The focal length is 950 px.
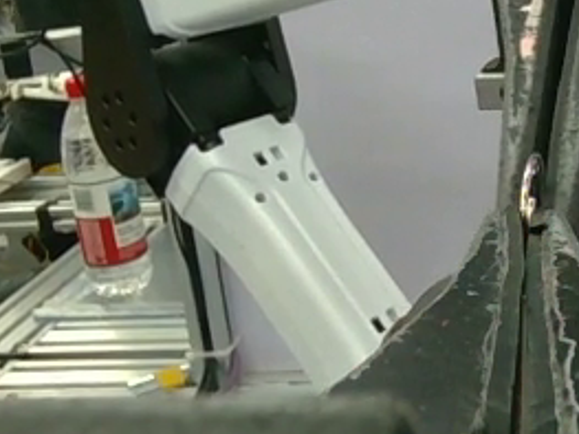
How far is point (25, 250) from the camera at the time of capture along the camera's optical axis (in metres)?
1.32

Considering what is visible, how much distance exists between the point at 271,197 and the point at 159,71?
82 millimetres

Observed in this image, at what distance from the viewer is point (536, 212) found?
0.15 m

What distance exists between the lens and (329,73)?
29.41 inches

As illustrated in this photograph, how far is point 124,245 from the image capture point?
102.8cm

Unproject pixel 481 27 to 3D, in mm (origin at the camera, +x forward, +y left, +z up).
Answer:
(696, -141, 141)

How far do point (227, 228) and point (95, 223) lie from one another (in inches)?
21.46

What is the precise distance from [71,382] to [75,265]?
0.27 m

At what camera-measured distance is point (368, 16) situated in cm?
71.9

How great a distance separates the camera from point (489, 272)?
0.369 feet

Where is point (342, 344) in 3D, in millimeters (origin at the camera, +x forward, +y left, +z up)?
(474, -27, -61)

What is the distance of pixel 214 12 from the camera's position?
45.3cm

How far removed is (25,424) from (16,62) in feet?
2.45

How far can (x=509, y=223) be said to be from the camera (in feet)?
0.44

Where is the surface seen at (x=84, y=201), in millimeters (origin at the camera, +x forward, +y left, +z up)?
(1014, 191, 18)

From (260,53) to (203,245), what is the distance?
11.84 inches

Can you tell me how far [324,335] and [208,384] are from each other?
0.37 m

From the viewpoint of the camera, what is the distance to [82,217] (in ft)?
3.35
